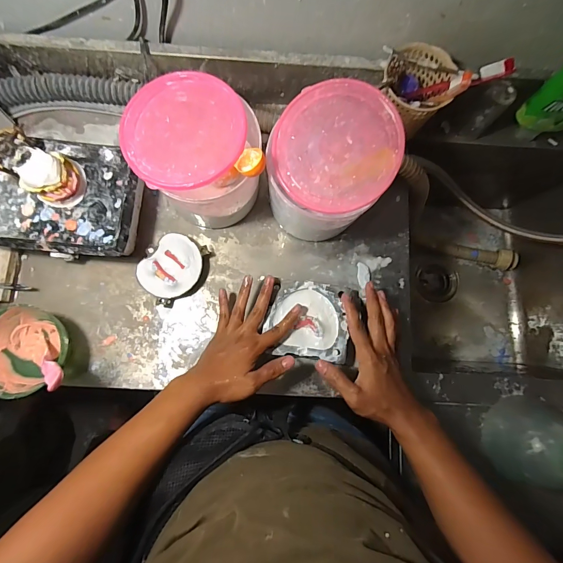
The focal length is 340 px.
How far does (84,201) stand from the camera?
0.474 m

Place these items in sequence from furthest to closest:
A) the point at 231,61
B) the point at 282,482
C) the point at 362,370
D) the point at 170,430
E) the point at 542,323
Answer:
1. the point at 542,323
2. the point at 231,61
3. the point at 362,370
4. the point at 170,430
5. the point at 282,482

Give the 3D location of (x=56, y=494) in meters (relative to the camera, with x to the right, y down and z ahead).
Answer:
(-0.224, 0.212, 0.340)

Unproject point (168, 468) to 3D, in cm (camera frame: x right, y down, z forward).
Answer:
(-13.6, 22.3, 41.2)

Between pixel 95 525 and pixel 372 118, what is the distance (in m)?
0.526

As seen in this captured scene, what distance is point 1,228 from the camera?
461mm

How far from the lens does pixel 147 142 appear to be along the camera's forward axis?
414 millimetres

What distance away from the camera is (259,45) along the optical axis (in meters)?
0.512

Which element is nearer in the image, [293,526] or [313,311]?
[293,526]

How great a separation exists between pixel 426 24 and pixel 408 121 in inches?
5.20

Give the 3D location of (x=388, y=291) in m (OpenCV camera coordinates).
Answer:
(0.177, 0.016, 0.571)

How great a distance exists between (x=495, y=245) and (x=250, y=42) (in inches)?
29.82

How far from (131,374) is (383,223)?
0.478 meters

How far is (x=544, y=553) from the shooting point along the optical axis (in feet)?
1.153

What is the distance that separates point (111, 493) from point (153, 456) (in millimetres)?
50

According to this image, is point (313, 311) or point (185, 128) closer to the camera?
point (185, 128)

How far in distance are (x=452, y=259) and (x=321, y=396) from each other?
546 millimetres

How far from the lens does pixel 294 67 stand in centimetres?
51.1

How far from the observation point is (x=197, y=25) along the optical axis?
483 mm

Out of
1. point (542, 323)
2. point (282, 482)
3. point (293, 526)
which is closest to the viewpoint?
point (293, 526)

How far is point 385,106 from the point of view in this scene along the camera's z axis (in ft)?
1.327

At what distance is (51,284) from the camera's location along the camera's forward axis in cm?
54.2

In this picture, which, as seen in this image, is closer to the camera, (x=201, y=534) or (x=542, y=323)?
(x=201, y=534)
